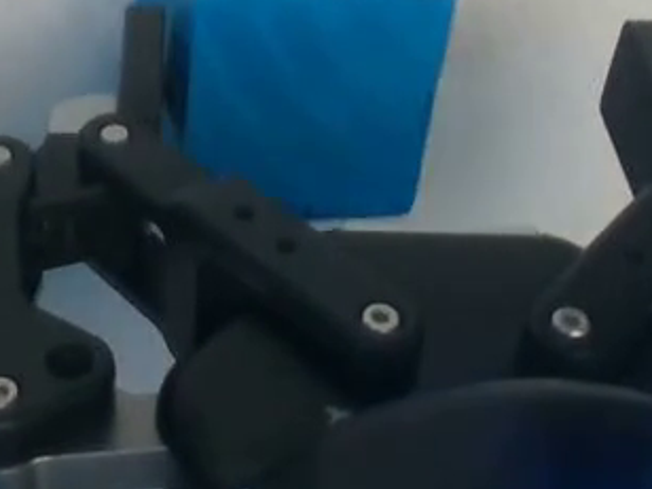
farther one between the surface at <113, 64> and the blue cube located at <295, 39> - The surface at <113, 64>.
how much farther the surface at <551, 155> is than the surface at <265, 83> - 11.1 centimetres.
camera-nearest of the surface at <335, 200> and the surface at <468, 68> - The surface at <335, 200>.
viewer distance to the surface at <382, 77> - 22.3 centimetres.
